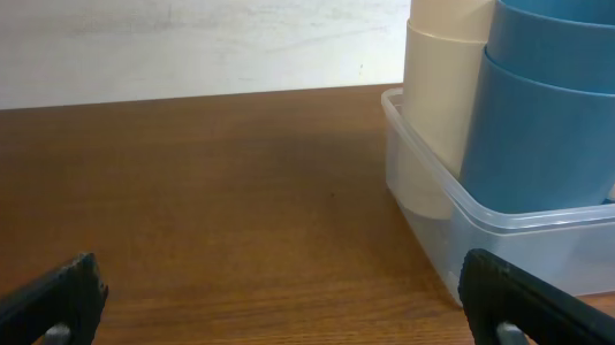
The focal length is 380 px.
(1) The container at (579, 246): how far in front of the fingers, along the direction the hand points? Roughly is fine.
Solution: Close to 11 centimetres.
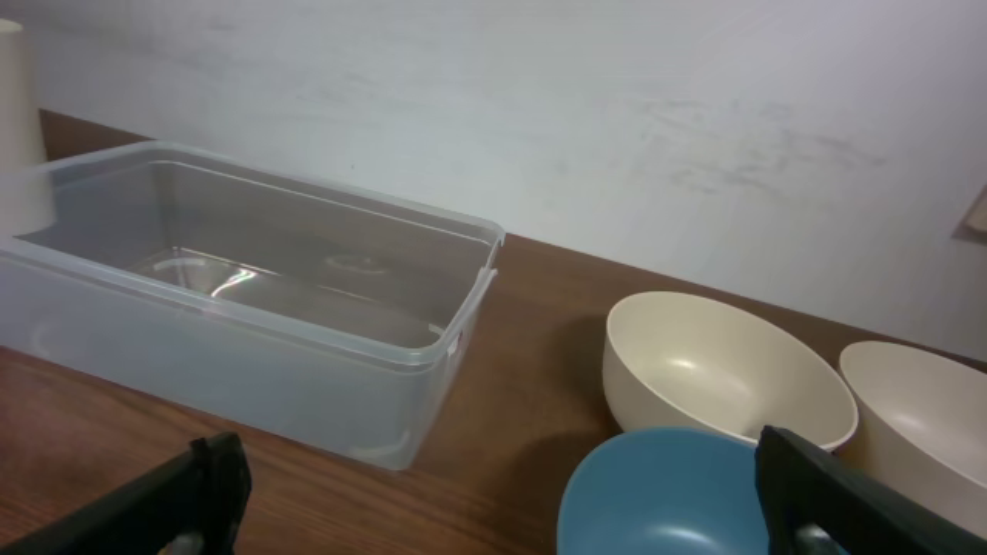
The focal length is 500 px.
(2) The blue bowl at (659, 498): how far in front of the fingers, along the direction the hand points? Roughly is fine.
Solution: Close to 13 centimetres.
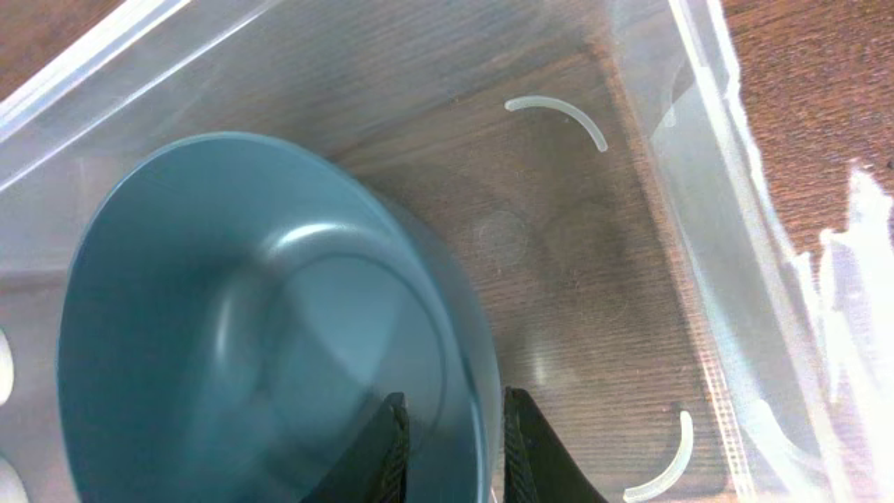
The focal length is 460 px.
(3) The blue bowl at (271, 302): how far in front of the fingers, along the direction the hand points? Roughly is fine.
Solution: Close to 9 centimetres.
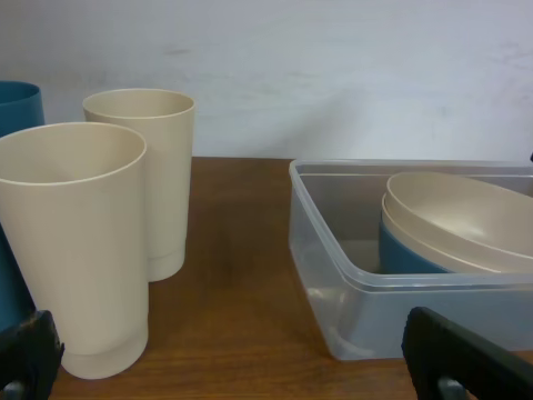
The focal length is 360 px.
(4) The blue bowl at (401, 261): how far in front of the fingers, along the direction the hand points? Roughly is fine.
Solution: Close to 19 centimetres.
